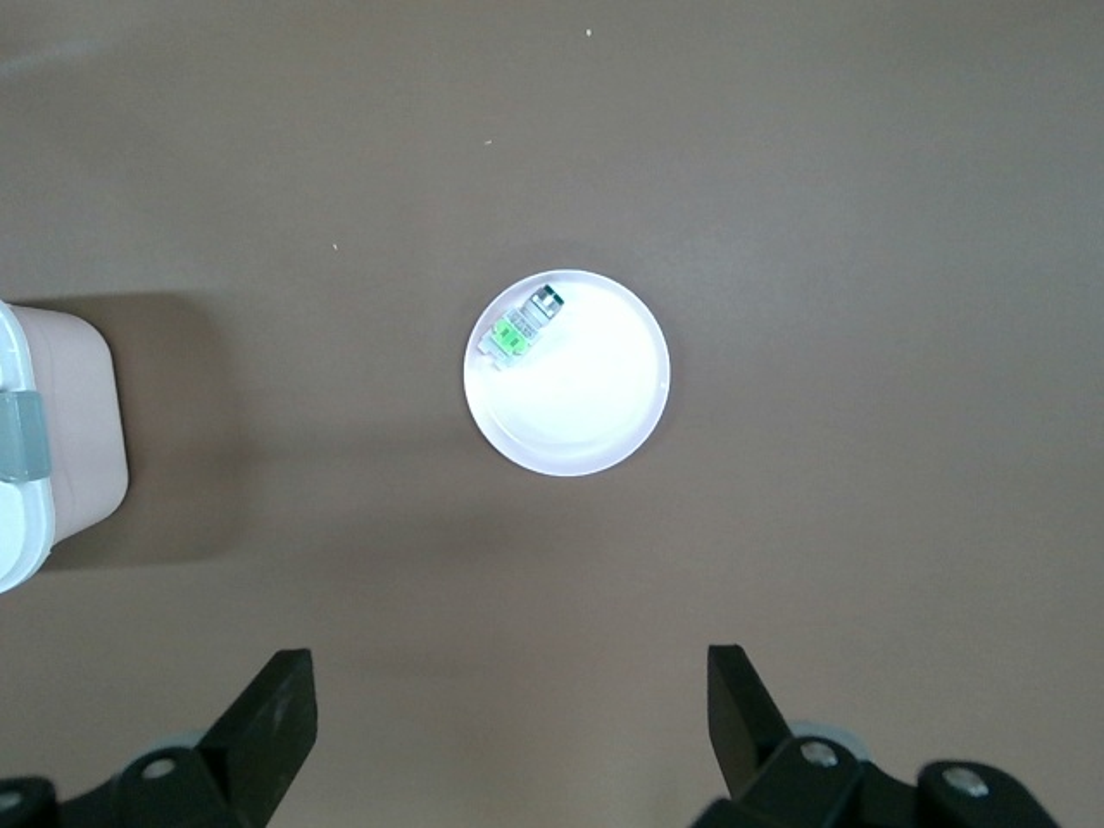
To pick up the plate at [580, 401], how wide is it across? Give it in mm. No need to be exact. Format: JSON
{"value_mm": 183}
